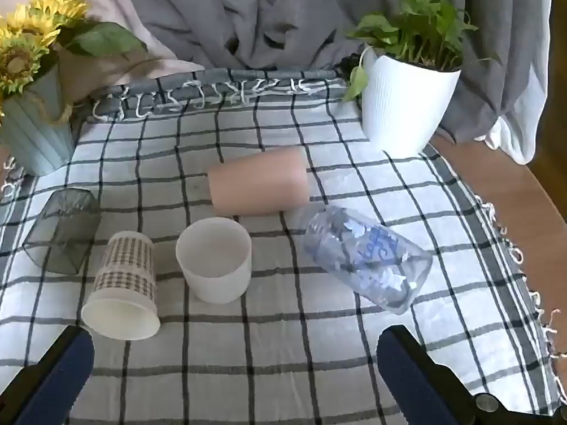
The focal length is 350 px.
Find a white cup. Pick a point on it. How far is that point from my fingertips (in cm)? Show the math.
Where the fingertips would meet: at (236, 324), depth ≈ 12.9 cm
White cup: at (214, 246), depth ≈ 31.1 cm
Ahead = object depth - fingertip depth = 31.1 - 12.9 = 18.2 cm
Right of the fingertips ≈ -1.8 cm
Down from the fingertips ≈ -2.0 cm
Total distance = sqrt(ahead^2 + right^2 + down^2) = sqrt(18.2^2 + (-1.8)^2 + (-2.0)^2) = 18.4 cm
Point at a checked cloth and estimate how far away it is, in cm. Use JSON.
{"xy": [255, 415], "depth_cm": 27.1}
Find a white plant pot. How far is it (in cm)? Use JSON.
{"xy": [405, 99], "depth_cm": 38.5}
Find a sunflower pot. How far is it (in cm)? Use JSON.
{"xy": [35, 132], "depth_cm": 42.5}
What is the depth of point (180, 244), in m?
0.31
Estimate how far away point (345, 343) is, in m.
0.31
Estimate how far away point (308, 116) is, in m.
0.53
